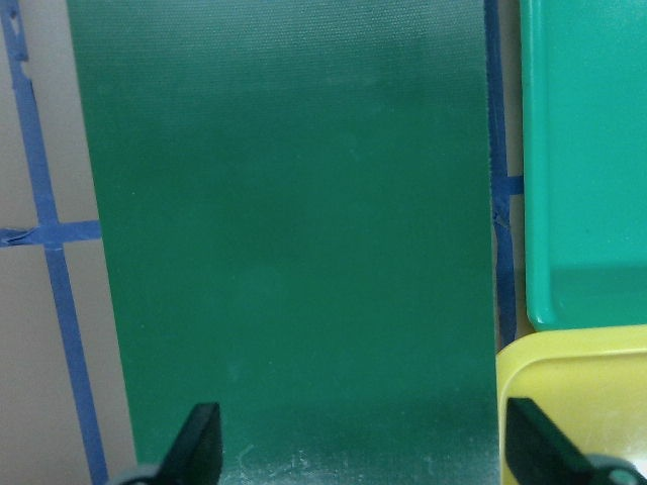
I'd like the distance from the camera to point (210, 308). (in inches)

From the lens, point (210, 308) is about 7.2in away.

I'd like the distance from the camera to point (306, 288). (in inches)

From the lens, point (306, 288) is about 7.2in away.

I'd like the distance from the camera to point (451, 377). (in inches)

From the lens, point (451, 377) is about 7.4in away.

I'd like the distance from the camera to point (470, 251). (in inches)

From the lens, point (470, 251) is about 7.2in away.

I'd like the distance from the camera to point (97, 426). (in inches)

From the lens, point (97, 426) is about 10.4in away.

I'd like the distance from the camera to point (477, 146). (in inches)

From the lens, point (477, 146) is about 6.9in away.

